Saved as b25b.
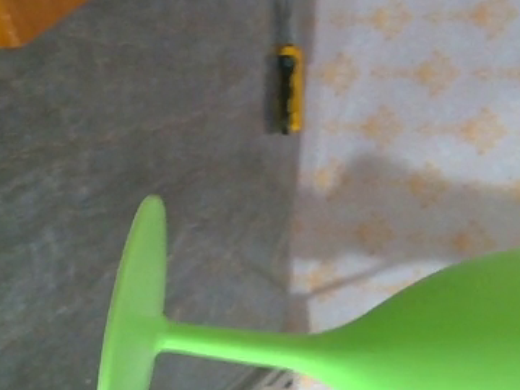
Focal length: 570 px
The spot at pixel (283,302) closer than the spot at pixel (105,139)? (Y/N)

N

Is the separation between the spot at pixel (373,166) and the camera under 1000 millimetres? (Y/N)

Y

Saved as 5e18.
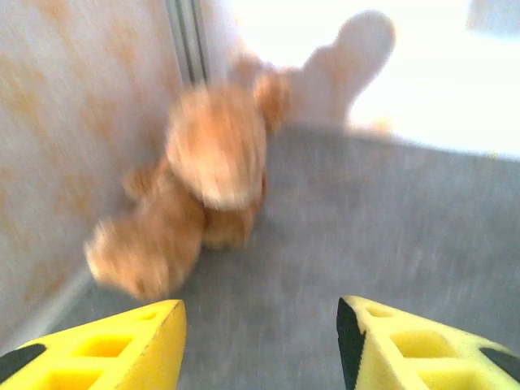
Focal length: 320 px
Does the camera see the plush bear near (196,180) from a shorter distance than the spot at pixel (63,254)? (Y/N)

Y

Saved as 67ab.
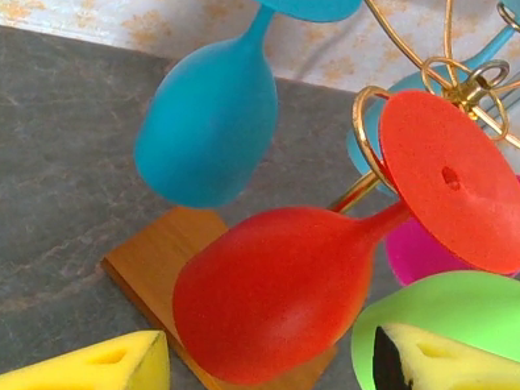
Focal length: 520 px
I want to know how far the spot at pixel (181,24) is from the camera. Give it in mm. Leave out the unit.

610

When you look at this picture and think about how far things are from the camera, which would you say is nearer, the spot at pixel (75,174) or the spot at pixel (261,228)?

spot at pixel (261,228)

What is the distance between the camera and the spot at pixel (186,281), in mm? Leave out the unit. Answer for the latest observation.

280

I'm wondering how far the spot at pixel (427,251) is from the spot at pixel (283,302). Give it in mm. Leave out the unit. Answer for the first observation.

201

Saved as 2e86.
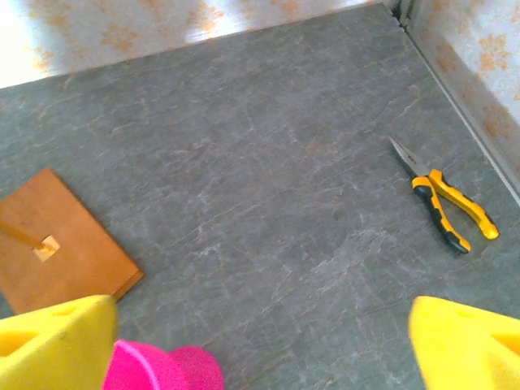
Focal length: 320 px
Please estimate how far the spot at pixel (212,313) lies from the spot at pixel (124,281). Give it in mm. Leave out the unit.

100

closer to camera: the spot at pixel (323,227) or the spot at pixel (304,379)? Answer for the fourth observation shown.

spot at pixel (304,379)

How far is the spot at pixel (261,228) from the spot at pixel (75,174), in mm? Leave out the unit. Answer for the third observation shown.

312

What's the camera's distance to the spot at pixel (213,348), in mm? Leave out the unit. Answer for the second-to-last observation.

261

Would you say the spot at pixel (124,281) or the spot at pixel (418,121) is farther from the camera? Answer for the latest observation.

spot at pixel (418,121)

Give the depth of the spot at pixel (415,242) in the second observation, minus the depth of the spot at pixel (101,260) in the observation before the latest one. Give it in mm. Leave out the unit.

-143

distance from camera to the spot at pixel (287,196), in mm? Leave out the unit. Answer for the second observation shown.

380

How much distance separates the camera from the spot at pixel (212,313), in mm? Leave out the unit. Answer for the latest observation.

336

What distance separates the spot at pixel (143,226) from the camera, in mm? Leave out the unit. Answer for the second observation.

222

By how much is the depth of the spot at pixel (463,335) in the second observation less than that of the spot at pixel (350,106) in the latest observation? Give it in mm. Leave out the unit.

380

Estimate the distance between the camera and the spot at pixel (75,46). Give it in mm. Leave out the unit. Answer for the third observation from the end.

323

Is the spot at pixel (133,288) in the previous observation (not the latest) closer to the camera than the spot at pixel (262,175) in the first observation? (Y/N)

Y

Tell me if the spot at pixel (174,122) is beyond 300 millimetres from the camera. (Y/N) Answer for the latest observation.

Y

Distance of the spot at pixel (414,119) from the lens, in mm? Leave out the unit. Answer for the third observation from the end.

438

